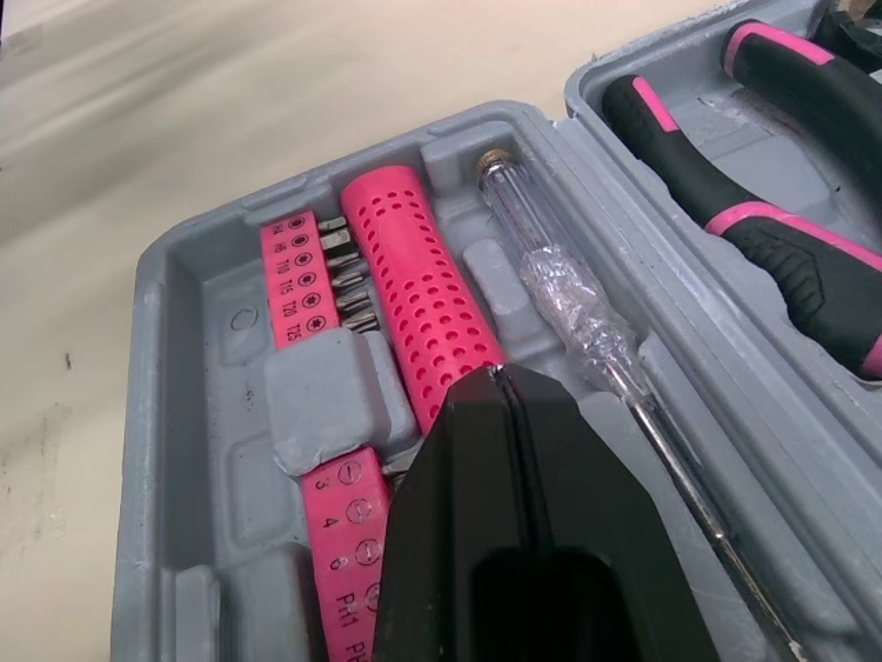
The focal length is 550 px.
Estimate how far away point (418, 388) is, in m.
0.11
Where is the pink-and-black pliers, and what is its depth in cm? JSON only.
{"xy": [772, 235], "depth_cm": 11.3}
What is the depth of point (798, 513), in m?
0.08
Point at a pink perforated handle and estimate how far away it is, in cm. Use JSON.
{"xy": [415, 295], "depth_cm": 12.5}
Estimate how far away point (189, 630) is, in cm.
9.5
